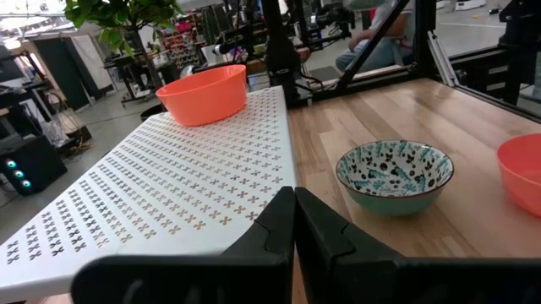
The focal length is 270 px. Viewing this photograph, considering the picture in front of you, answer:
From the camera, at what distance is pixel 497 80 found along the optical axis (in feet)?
2.537

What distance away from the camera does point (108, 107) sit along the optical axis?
5.061 meters

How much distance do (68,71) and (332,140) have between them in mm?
5309

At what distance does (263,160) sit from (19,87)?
445.5 centimetres

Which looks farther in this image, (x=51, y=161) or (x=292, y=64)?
(x=51, y=161)

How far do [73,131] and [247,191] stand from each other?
475.7 centimetres

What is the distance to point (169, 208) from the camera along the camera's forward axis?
184 mm

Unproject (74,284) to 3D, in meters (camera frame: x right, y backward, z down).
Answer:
(-0.026, -0.035, 0.017)

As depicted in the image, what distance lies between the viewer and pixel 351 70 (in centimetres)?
72.7

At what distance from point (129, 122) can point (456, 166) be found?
4995mm

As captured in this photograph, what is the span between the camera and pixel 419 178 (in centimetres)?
33.5

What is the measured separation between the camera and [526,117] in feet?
1.435

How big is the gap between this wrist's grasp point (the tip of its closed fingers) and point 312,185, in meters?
0.307

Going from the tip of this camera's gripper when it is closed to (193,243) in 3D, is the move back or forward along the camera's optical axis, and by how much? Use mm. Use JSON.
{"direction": "forward", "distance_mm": 39}

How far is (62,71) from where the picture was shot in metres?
4.271

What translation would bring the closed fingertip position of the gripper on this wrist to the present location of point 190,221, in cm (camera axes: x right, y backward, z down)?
(-6.0, -5.6, 2.2)

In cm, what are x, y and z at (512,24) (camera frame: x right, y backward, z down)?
(63.7, -72.0, -34.4)

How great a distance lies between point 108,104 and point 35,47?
141.8 centimetres

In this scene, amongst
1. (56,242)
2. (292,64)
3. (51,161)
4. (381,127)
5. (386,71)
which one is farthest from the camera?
(51,161)

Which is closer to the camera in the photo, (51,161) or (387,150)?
(387,150)

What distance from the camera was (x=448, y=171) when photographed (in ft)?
0.922

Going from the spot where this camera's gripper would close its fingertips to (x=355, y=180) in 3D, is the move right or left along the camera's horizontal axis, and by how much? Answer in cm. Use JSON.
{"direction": "right", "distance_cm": 9.7}

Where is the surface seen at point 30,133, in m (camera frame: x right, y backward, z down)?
(-3.085, -3.438, -0.271)

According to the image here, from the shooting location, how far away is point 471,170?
0.356 metres

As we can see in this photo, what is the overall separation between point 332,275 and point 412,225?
0.920ft

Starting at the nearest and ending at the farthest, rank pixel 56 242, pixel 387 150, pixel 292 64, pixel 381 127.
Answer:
1. pixel 56 242
2. pixel 387 150
3. pixel 381 127
4. pixel 292 64

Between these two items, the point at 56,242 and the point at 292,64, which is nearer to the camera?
the point at 56,242
